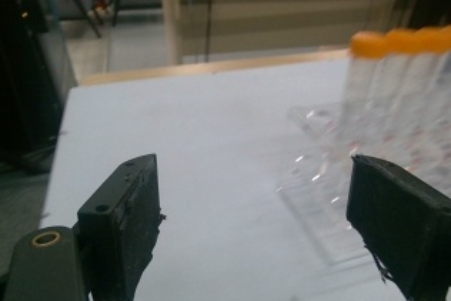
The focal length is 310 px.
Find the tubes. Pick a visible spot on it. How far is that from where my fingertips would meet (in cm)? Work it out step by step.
Where the fingertips would meet: pixel (249, 176), depth ≈ 11.2 cm
Tubes: pixel (430, 39), depth ≈ 19.1 cm
Forward = object depth − fingertip depth = 19.1 − 11.2 = 7.9 cm
Right of the fingertips ≈ 11.9 cm
Down from the fingertips ≈ -8.4 cm
Total distance = √(forward² + right² + down²) = √(7.9² + 11.9² + (-8.4)²) = 16.6 cm
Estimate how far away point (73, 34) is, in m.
3.15
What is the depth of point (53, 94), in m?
1.31
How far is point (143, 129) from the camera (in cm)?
33.3
